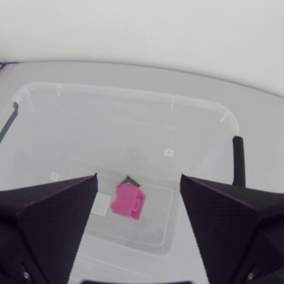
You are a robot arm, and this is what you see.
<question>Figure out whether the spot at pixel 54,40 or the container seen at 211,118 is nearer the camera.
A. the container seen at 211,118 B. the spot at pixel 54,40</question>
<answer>A</answer>
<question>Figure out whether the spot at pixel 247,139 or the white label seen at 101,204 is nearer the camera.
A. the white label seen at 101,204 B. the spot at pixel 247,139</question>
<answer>A</answer>
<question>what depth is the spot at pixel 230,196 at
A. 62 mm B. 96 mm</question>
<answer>A</answer>
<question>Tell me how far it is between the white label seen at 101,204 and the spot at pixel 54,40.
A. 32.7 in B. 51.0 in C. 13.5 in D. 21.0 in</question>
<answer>D</answer>
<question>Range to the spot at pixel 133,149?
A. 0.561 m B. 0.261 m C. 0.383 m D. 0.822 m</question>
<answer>B</answer>
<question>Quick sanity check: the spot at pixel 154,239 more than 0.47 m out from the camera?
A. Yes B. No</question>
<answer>B</answer>
